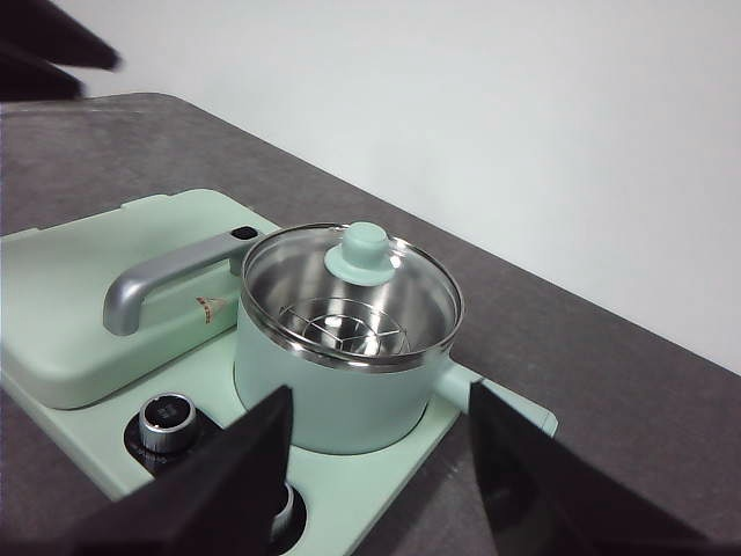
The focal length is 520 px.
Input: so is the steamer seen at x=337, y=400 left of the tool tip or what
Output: Yes.
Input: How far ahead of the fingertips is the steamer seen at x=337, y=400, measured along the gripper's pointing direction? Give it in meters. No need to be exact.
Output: 0.17 metres.
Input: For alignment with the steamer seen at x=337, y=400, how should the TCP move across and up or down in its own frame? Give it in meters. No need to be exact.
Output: Left: 0.03 metres, down: 0.12 metres.
